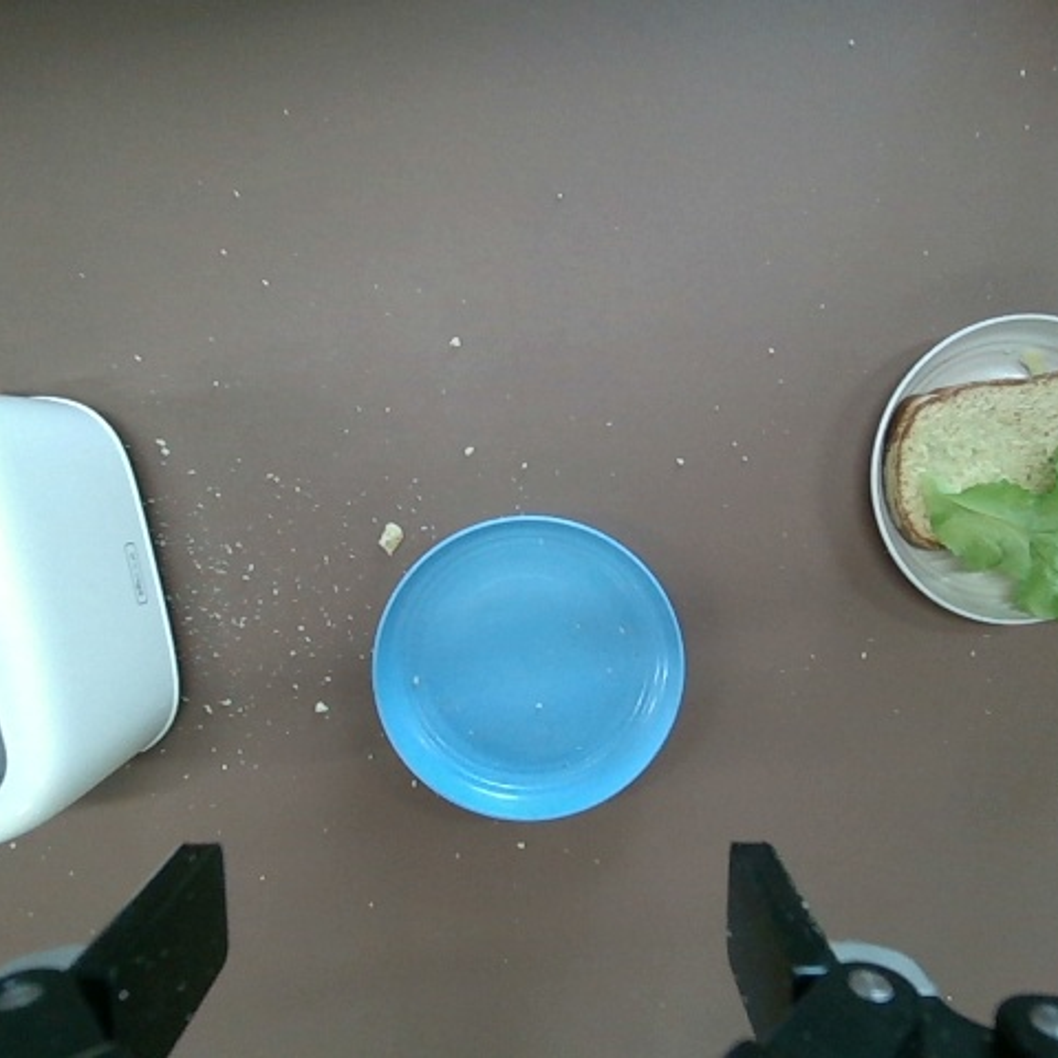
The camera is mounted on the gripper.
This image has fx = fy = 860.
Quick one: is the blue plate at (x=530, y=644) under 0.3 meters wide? Yes.
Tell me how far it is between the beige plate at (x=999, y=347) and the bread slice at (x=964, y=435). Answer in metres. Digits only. 0.066
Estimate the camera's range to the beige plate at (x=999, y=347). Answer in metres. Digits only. 0.549
